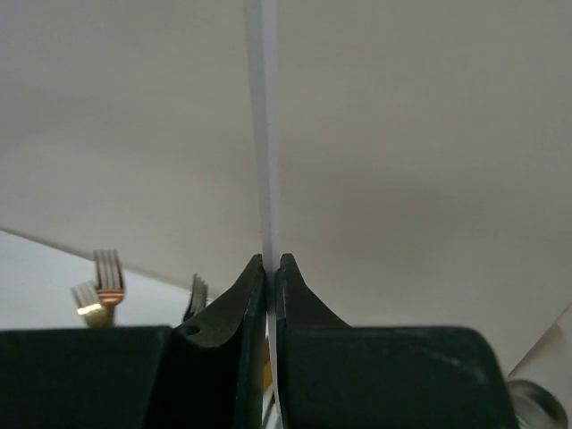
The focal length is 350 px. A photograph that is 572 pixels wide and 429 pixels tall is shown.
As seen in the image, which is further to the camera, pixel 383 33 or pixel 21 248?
pixel 21 248

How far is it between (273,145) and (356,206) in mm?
114

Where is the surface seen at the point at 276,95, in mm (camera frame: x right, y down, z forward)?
(-11, -121, 351)

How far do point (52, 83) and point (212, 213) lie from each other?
0.815 feet

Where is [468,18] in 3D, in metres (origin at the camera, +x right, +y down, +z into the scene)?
(0.142, -0.156, 0.274)

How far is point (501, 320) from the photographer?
0.421 m

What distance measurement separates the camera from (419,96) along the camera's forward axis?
0.313 meters

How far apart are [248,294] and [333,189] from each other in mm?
304

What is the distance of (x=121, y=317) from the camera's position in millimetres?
517

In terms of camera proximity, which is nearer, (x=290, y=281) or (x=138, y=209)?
(x=290, y=281)

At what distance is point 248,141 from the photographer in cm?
39.0

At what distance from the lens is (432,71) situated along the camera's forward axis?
0.300 meters

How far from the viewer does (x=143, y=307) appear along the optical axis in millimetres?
535

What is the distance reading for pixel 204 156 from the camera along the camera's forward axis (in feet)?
1.375

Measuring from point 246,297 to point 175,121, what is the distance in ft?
1.162

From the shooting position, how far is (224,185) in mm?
433

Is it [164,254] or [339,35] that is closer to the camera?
[339,35]
